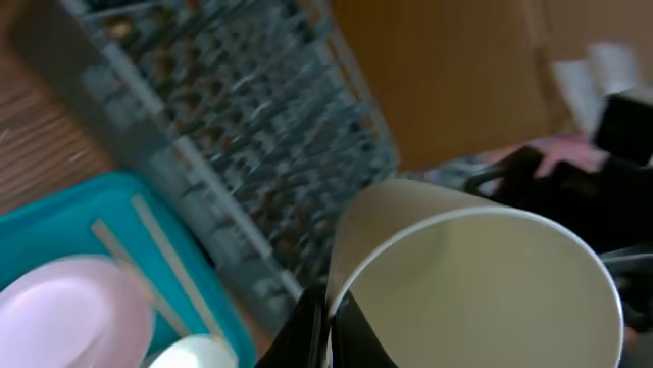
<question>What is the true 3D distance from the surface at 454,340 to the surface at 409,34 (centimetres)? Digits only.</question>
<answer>77.9</answer>
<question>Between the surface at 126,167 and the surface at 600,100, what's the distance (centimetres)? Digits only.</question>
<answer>88.2</answer>
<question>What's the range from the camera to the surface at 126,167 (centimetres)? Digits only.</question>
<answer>35.5</answer>
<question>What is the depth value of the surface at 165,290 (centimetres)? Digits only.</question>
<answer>36.9</answer>
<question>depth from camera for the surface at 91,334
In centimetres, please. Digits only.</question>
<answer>29.5</answer>
